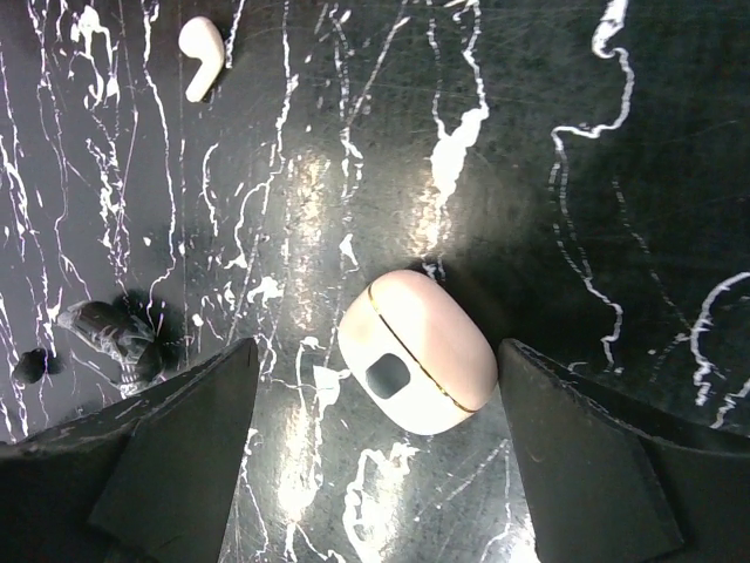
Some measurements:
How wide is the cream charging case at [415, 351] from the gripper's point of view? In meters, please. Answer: 0.051 meters
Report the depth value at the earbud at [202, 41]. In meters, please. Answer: 0.172 meters
